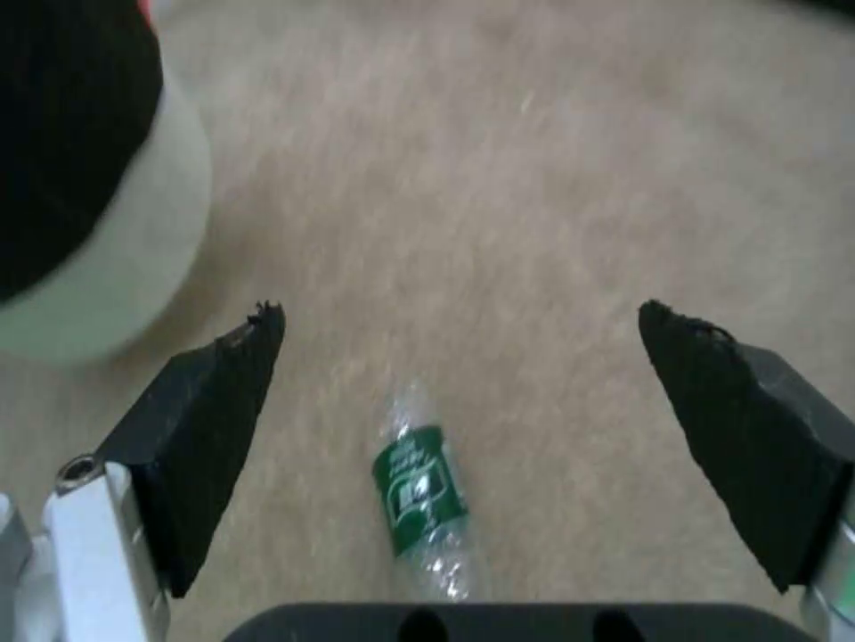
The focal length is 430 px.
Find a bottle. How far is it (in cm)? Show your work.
Location: (420, 494)
Edge pixels: (383, 507), (461, 488)
Size in pixels = √((461 − 383)² + (507 − 488)²) = 80 px
True size ≈ 5.5 cm
Depth = focal length × true size ÷ size in pixels = 430 × 5.5 ÷ 80 = 29.6 cm
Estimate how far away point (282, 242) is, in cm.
46.8
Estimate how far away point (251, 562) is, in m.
0.322
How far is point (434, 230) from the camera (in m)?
0.480
